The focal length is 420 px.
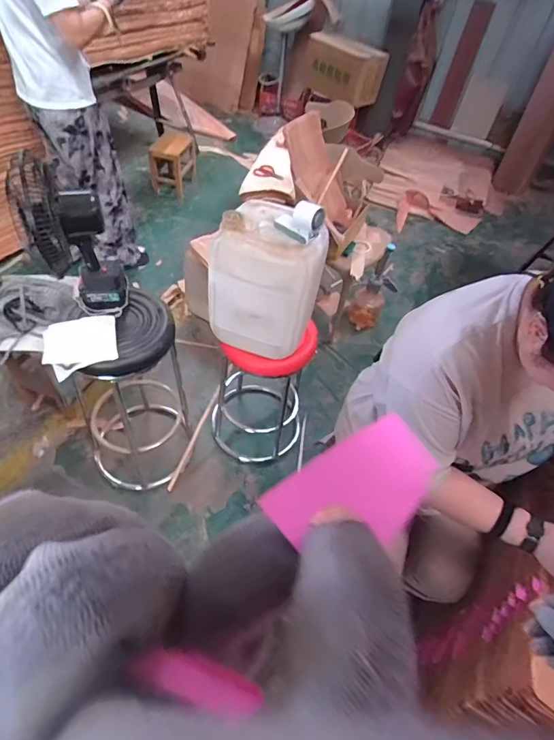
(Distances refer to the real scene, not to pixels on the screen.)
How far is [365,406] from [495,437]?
342 millimetres

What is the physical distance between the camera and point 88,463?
1.81 metres

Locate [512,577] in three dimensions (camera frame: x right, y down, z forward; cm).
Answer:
(48.9, 43.0, 86.9)

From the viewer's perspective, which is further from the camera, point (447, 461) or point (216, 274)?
point (216, 274)

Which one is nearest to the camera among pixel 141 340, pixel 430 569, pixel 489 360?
pixel 489 360

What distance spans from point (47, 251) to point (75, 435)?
1171mm

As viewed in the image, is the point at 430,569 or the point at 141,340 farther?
the point at 141,340

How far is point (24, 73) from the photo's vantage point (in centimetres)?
181.4

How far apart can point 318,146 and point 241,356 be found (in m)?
1.49

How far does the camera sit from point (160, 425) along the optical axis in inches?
77.53

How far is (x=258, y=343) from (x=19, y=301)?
2.913ft

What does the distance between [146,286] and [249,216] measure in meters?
1.74

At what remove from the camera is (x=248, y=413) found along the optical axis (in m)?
2.09

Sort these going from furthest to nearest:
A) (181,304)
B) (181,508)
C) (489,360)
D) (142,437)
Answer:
(181,304), (142,437), (181,508), (489,360)

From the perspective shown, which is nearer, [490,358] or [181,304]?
[490,358]

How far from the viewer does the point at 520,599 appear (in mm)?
805

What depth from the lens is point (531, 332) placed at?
671mm

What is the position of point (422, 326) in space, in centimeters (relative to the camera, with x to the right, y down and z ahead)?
(31.2, -9.4, 89.5)

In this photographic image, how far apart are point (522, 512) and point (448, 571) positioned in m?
0.32

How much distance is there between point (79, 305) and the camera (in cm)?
125.6

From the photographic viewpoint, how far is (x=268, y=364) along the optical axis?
1414mm

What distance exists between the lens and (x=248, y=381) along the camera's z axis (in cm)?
216.9

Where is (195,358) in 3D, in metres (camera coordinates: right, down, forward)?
(-0.454, -0.063, 2.338)
